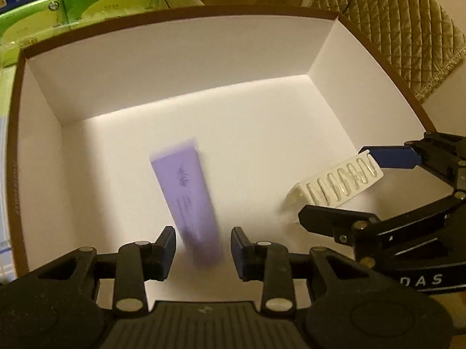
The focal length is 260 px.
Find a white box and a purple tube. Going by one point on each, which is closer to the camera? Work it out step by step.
White box: pixel (176, 66), depth ≈ 24.1 cm
Purple tube: pixel (189, 199), depth ≈ 21.7 cm
Compare the depths: 21.7 < 24.1
Closer: purple tube
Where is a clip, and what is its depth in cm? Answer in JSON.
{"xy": [336, 180], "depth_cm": 16.5}
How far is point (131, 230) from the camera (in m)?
0.219
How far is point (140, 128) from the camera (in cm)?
26.3
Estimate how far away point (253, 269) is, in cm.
10.0
